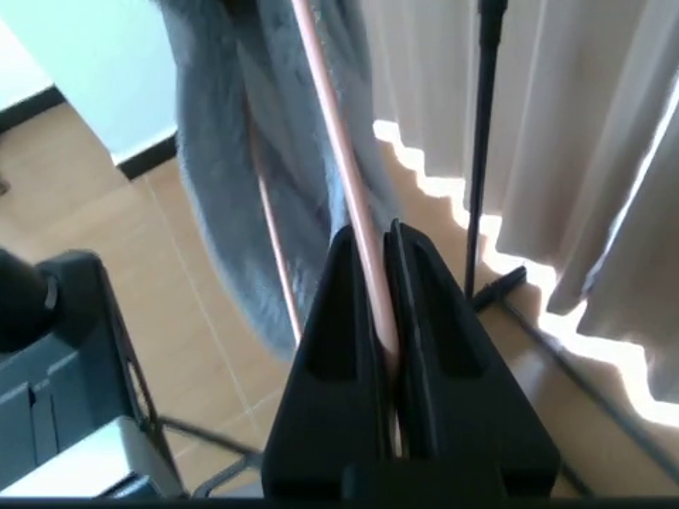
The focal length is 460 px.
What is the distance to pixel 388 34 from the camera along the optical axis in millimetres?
900

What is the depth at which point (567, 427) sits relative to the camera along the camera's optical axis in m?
0.948

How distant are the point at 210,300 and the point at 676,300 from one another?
1.186m

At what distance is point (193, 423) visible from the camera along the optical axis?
4.026 ft

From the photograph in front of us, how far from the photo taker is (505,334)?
3.576 feet

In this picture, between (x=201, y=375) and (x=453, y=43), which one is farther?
(x=201, y=375)

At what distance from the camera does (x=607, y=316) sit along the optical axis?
37.81 inches

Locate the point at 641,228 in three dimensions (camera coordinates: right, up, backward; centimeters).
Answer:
(50.1, 4.3, -74.5)

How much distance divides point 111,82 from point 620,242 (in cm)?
171.3

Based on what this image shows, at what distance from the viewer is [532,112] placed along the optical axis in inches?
31.07

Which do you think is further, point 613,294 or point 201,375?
point 201,375

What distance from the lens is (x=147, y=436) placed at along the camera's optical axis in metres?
0.394

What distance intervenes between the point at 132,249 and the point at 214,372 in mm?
642

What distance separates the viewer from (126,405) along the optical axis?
1.304 feet

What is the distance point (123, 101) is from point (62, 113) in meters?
0.808

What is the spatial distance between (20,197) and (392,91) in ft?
5.948

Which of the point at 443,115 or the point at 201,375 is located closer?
the point at 443,115

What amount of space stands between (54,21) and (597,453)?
1935 mm

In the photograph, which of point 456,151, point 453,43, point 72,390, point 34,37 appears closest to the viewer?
point 72,390

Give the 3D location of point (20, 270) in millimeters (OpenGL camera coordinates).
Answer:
(-298, -15, -429)

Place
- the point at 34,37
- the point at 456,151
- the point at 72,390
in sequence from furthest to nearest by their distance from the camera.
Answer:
the point at 34,37 > the point at 456,151 > the point at 72,390

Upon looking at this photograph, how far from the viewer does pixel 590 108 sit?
0.676 metres

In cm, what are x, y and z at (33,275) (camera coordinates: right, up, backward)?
(-29.5, -2.0, -44.2)
